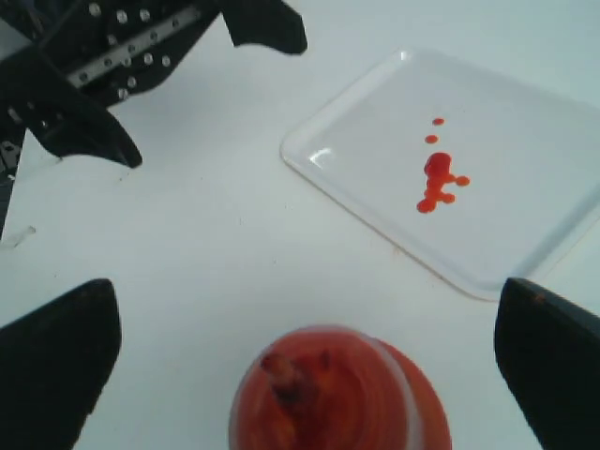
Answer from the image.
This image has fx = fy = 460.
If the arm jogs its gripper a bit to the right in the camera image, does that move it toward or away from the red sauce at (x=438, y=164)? toward
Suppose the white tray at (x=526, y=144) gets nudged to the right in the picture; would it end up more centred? no
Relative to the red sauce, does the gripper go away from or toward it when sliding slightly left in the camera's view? away from
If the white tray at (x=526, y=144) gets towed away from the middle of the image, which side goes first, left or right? right
